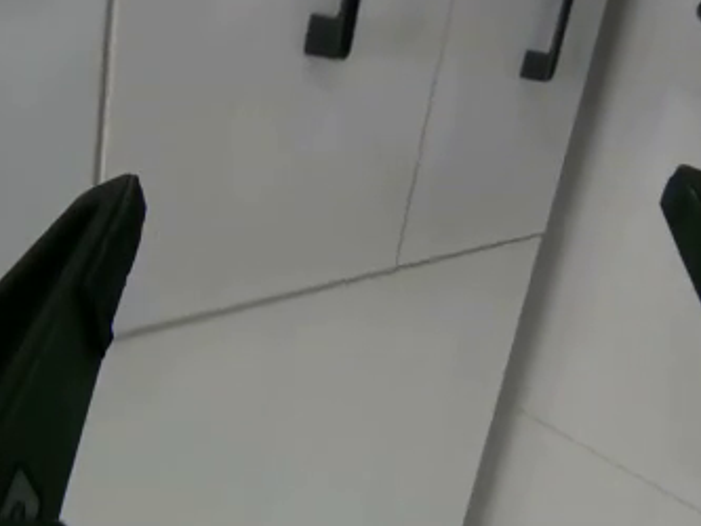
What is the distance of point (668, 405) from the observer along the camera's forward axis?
62.7 cm

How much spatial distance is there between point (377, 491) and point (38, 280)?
0.44m

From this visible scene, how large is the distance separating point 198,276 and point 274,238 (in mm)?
45

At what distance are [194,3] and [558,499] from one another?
0.63 m

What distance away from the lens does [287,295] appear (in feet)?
1.23

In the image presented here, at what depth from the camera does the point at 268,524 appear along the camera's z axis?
432 millimetres

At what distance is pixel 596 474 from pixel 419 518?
0.23 meters

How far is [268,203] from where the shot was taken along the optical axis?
0.34 meters

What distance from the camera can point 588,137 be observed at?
2.083 feet

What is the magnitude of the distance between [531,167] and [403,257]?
0.13m

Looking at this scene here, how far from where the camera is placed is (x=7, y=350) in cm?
8.6

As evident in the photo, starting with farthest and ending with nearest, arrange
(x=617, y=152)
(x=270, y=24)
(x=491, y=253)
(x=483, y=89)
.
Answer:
(x=617, y=152)
(x=491, y=253)
(x=483, y=89)
(x=270, y=24)

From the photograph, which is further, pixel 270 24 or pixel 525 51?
pixel 525 51

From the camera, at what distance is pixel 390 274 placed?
0.42m

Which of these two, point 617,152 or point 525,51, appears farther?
point 617,152

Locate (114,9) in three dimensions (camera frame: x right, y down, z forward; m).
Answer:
(-0.090, -0.097, 0.261)

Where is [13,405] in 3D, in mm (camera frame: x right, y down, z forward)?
(-37, 16, 77)

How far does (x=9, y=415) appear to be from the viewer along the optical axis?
76mm

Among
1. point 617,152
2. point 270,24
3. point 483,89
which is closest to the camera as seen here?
point 270,24

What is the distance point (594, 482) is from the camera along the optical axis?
2.272ft

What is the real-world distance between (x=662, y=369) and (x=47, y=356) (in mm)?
634

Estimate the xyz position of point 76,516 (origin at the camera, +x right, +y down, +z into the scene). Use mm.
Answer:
(-130, 121, 333)

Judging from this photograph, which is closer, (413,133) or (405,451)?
(413,133)
